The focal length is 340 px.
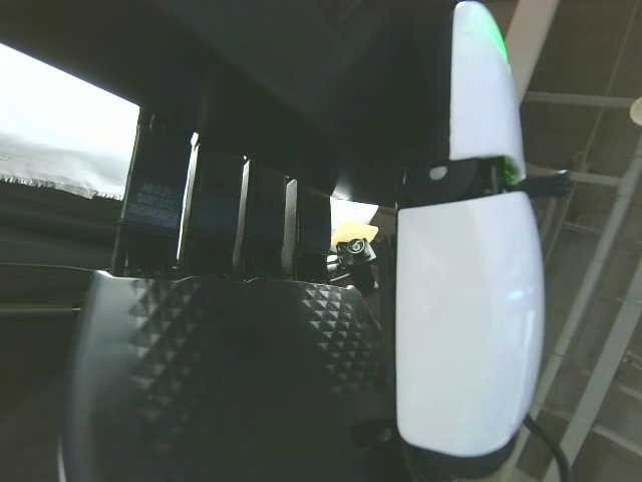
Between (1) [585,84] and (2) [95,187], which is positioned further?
(1) [585,84]

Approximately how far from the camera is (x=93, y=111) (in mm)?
333

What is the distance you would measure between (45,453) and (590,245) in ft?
8.203

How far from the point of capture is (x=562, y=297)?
2032mm

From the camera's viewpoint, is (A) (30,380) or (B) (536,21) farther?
(B) (536,21)

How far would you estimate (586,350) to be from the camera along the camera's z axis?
6.281 ft

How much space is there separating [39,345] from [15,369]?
3.8 centimetres

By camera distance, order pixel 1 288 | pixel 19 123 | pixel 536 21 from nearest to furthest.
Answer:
pixel 19 123
pixel 1 288
pixel 536 21

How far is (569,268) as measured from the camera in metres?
2.019

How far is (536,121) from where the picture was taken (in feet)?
6.700

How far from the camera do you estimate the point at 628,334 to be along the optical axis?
1775mm

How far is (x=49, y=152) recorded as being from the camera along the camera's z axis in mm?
317

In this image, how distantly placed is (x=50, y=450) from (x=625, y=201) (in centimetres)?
226.1

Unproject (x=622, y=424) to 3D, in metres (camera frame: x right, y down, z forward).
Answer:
(1.679, 0.919, 1.851)

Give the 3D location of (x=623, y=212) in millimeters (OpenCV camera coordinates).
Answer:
(1455, -261, 1615)

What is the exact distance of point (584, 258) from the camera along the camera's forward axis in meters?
1.983

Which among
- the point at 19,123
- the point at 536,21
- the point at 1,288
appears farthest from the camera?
the point at 536,21

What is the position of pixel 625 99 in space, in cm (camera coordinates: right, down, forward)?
(164.4, -92.2, 179.1)

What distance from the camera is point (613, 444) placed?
1867 millimetres

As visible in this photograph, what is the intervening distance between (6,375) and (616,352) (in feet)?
8.058

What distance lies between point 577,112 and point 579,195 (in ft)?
1.608

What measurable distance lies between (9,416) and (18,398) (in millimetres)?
23

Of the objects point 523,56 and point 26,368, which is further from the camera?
point 523,56
